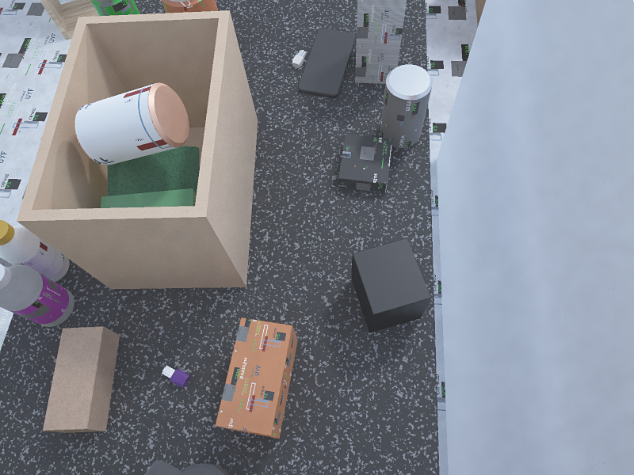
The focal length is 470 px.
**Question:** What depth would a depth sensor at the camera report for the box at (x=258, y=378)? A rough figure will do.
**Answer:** 55 centimetres

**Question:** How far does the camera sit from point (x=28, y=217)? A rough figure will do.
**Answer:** 49 centimetres

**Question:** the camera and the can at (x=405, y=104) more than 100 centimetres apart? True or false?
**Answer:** False

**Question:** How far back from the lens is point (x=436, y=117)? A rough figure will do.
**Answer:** 171 centimetres

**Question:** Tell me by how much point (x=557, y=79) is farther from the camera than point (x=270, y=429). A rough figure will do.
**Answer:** 13 centimetres

